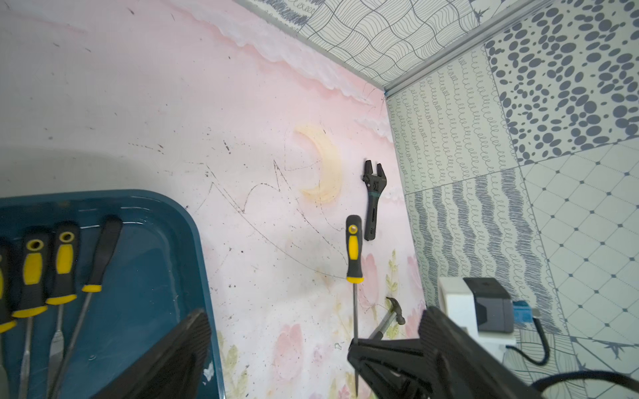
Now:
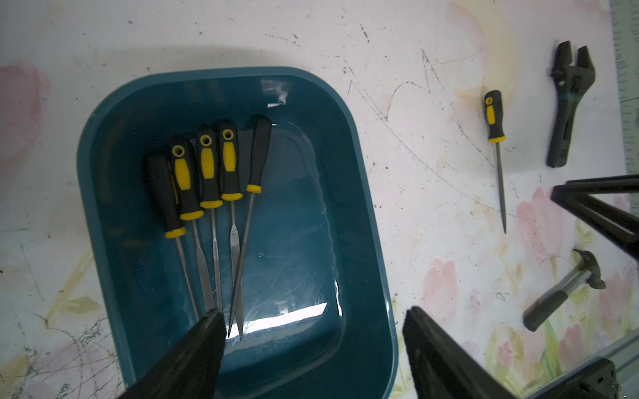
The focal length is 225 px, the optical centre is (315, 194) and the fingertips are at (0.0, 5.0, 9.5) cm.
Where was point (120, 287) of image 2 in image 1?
out of view
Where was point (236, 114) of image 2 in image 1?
[82, 215]
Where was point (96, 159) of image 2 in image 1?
out of view
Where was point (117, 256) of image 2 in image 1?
out of view
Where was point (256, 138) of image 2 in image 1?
[102, 238]
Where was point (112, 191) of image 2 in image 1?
out of view
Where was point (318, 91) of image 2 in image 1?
[165, 206]
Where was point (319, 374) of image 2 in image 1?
out of view
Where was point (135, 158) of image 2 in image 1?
out of view
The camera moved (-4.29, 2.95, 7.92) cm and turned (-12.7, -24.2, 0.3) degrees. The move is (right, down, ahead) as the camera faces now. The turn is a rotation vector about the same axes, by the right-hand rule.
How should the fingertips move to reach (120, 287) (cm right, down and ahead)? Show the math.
Match in image 1: out of view, so can't triangulate
Estimated depth ≈ 12.4 cm
Right of the camera ≈ -10.8 cm
Down from the camera ≈ 4.8 cm
Offset = (right, down, depth) - fingertips = (-10.8, 4.8, 12.4) - (0.0, 5.0, 9.5) = (-10.8, -0.2, 2.9) cm
Between the fingers? no
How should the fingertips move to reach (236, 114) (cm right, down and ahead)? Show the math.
Match in image 1: (82, 215)
Lens distortion: small, but non-square pixels can throw off triangulation
Estimated depth ≈ 18.9 cm
Right of the camera ≈ -6.6 cm
Down from the camera ≈ -6.3 cm
Offset = (right, down, depth) - fingertips = (-6.6, -6.3, 18.9) - (0.0, 5.0, 9.5) = (-6.6, -11.3, 9.4) cm
Between the fingers? no
